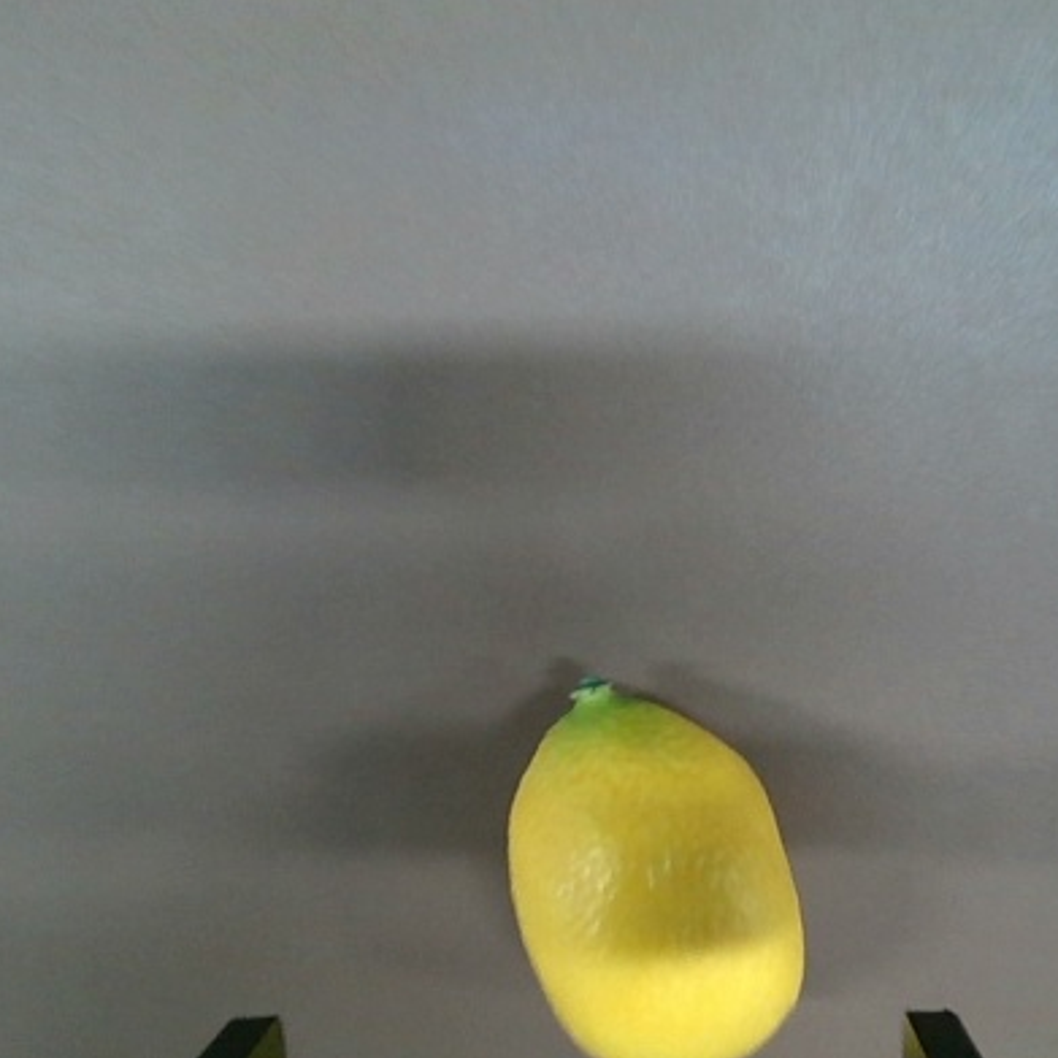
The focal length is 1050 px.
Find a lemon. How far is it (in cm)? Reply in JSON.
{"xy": [650, 875], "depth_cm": 20.4}
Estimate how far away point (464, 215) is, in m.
0.22
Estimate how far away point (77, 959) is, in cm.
28.5
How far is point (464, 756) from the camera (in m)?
0.26
